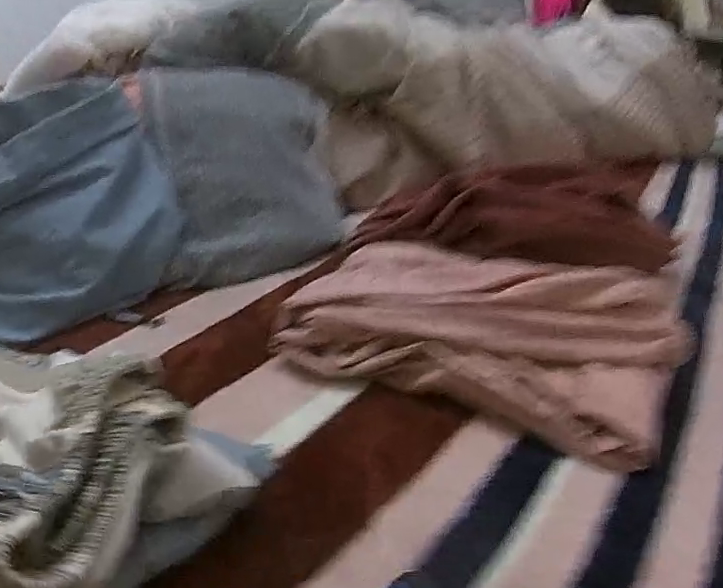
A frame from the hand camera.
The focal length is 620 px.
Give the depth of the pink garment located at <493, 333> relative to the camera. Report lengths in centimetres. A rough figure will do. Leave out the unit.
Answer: 39
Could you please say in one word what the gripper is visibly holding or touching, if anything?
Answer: Nothing
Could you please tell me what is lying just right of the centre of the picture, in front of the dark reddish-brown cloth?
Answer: It is a loosely folded pink piece of fabric, possibly a garment.
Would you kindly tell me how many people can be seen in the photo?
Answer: None
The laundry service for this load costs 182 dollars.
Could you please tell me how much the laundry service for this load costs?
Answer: 182 dollars
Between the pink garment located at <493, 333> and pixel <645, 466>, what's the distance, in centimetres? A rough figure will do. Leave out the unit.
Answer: 13
